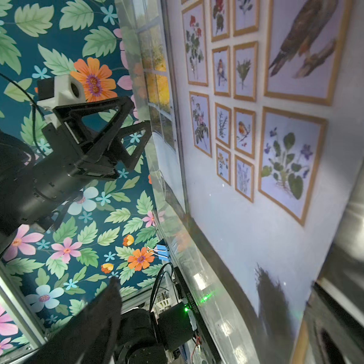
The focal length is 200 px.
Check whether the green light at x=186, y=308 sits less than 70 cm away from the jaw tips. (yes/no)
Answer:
yes
